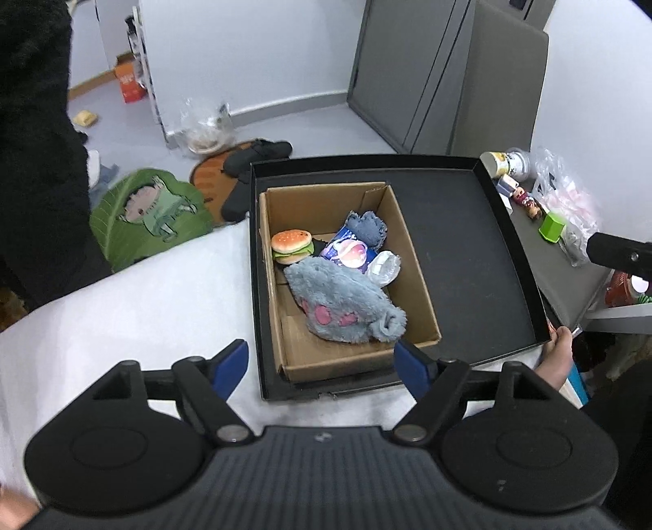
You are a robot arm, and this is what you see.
Q1. What is the distance between the spot at pixel 381,84 and the spot at pixel 297,92, measured point to point? Answer in millimetres. Just the number.
A1. 399

Q2. How far off is the spot at pixel 381,84 from whoever took this picture? Answer in millimetres. Just the number.
A2. 1174

Q3. What's farther from the viewpoint: the spot at pixel 230,70 or the spot at pixel 535,173?
A3. spot at pixel 230,70

Q4. Checking: how far is the spot at pixel 281,387 from my camera right now? Answer in millimetres. Just the number.
A4. 323

Q5. How far from the spot at pixel 454,124 is the spot at pixel 161,323? Answer in millimetres. Just the number.
A5. 634

Q6. how far away is the spot at pixel 454,124 from the camera in this shot
Answer in millimetres. Just the number.
A6. 531

